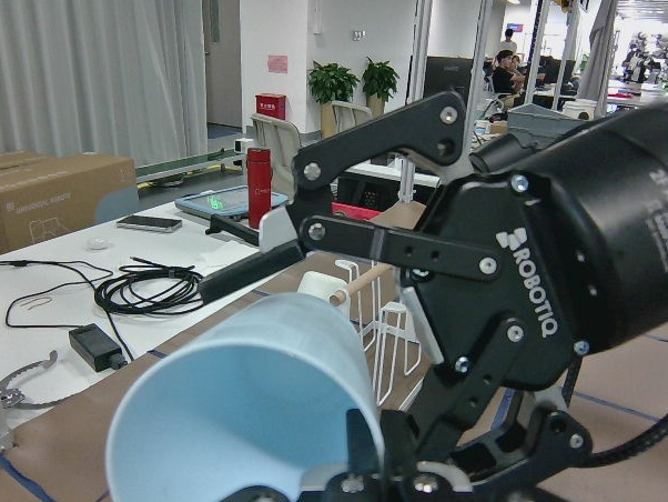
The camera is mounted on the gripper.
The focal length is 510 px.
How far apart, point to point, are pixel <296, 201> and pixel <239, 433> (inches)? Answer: 3 inches.
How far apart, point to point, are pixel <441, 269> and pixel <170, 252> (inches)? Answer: 47 inches.
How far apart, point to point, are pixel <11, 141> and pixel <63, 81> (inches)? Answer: 22 inches.
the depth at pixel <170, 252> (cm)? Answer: 128 centimetres.
